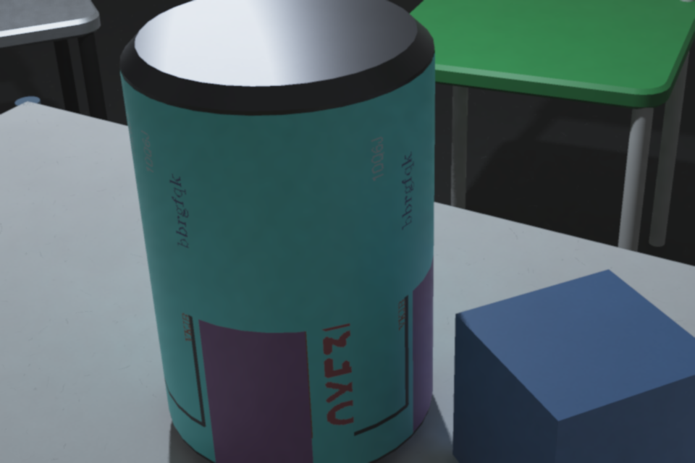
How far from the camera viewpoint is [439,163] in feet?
7.672

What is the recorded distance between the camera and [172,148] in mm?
243

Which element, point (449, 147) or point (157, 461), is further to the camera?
point (449, 147)

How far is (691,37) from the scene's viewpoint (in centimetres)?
166.7

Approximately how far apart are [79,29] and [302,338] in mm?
1652

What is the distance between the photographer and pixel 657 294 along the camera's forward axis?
0.357 m

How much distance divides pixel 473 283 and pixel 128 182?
150mm

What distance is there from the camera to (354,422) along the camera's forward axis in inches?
10.90

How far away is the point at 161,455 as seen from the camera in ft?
0.978

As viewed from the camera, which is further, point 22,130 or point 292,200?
point 22,130

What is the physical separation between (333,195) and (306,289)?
2.4 cm

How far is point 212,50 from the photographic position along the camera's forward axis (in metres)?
0.251

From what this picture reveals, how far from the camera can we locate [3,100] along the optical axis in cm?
270.9

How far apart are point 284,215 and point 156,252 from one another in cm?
4.1

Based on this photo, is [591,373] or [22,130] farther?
[22,130]

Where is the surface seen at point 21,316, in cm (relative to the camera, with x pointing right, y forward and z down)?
(-10.5, 35.8, 2.7)

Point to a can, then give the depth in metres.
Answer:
[288, 223], 0.244 metres

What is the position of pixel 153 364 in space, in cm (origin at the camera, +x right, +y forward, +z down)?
(-5.8, 33.3, 4.0)
